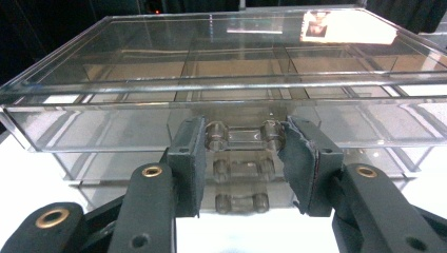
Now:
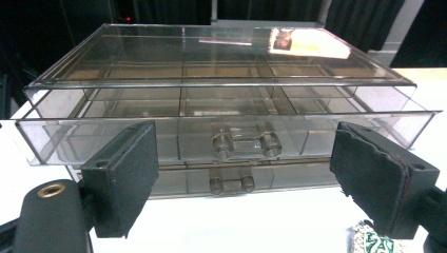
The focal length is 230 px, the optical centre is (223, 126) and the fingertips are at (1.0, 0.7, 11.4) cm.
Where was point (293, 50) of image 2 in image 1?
[328, 36]
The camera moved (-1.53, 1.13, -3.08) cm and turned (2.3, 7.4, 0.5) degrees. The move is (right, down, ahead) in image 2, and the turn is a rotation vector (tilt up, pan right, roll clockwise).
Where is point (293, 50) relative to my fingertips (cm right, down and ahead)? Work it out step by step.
In image 1: (328, 36)
Lens distortion: small
Corrected for the turn = (328, 36) rotated by (-2.3, -7.4, -0.5) degrees = (292, 50)
Shift in x = 292 - 293 = -1 px, too small to triangulate
Depth by eye: about 23.8 cm
Right of the camera = (x - centre x) * depth / focal length = (293 - 223) * 23.8 / 230 = 7.2 cm
Down from the camera = (y - centre y) * depth / focal length = (50 - 126) * 23.8 / 230 = -7.9 cm
From the fingertips = (right, down, depth) - fingertips = (7.2, -7.9, 23.8) - (1.0, 0.7, 11.4) = (6.2, -8.6, 12.4) cm
Would the fingertips close on that exact spot? no
